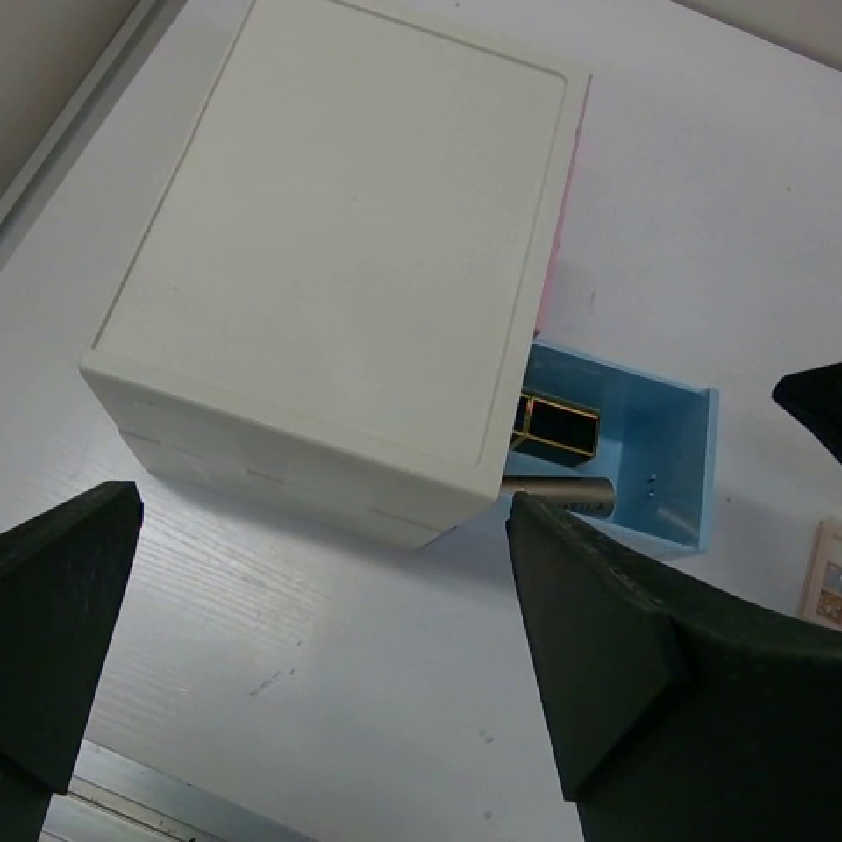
Operator: If you want to line up with the black-gold tube located at column 560, row 425, is it a left or a right move?
Robot: Right
Operator: Tell me how far the end effector's fingertips are from the box located at column 330, row 264.
Robot: 15.9 centimetres
Operator: Estimate how much forward motion is left before the fingertips draw level with the black-gold tube located at column 560, row 425.
Robot: 13.3 centimetres
